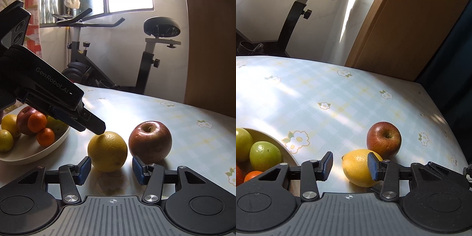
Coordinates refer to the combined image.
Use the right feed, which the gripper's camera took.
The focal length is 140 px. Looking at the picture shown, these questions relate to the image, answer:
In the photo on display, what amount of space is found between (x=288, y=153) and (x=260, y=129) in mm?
79

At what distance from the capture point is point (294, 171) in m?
0.089

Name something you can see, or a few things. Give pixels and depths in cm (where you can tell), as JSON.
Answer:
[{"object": "red apple", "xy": [383, 139], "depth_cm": 20.3}, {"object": "yellow citrus fruit", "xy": [356, 171], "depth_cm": 16.6}, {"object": "dark curtain", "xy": [470, 82]}, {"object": "cream bowl", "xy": [286, 150], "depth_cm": 15.7}]

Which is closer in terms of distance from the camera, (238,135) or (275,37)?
(238,135)

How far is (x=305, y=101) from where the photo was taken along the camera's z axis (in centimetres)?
25.6

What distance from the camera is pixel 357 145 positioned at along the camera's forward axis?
0.784 ft

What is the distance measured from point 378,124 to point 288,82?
0.214m

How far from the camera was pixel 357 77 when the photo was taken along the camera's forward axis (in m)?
0.383

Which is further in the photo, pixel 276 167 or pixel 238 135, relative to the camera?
pixel 238 135

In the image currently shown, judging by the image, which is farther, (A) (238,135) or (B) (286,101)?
(B) (286,101)

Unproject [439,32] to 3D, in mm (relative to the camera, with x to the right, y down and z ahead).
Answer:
(327, -327, 362)

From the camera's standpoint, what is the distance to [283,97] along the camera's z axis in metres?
0.241

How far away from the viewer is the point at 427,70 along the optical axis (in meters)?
0.514

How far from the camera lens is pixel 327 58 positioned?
0.822 m

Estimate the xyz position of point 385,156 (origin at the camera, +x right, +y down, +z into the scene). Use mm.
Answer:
(49, 60, 202)

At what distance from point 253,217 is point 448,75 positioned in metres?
0.662

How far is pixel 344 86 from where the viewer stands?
33.0 centimetres

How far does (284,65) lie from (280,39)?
383mm
